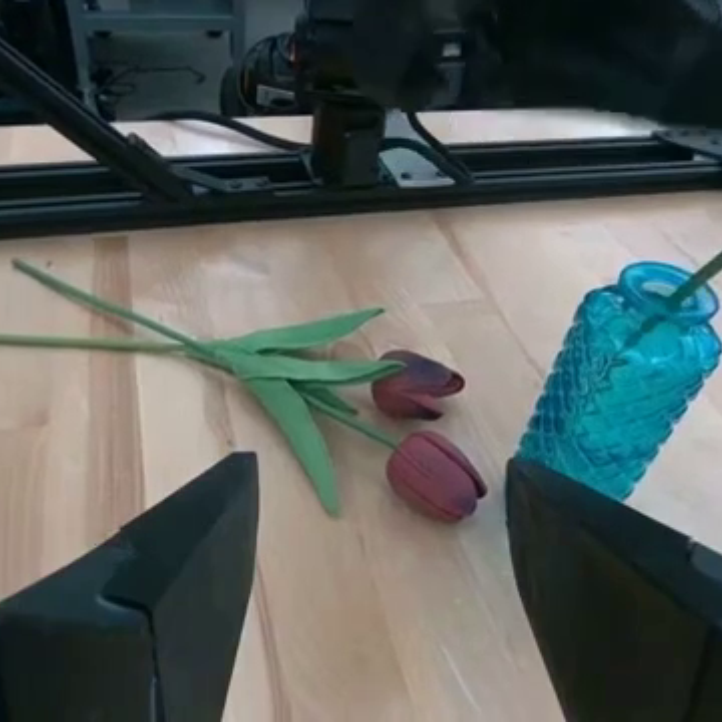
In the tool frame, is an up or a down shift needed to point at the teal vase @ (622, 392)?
Down.
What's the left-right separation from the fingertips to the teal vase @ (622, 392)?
Right by 10.4 cm.
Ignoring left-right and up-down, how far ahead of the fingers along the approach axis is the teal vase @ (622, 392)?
13.3 cm.
